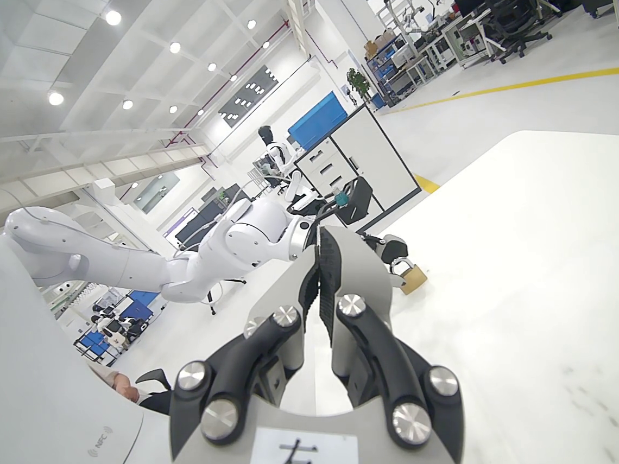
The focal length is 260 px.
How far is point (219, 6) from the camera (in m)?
4.125
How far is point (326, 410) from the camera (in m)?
0.378
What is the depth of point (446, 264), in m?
0.412
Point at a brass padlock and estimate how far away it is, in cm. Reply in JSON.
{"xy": [414, 278], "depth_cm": 41.6}
